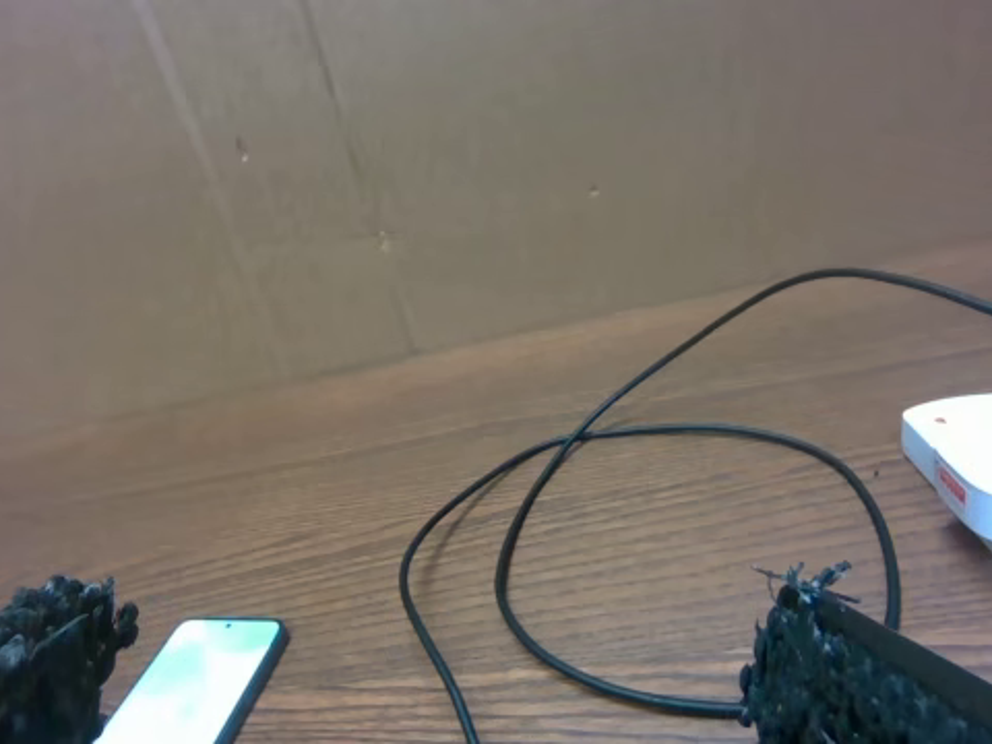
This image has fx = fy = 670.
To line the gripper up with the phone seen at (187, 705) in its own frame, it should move 13.0 centimeters to the left and 22.0 centimeters down.
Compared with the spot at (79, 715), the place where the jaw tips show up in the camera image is higher.
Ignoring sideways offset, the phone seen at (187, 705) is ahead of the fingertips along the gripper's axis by 16.0 centimeters.
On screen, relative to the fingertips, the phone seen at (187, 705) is lower.
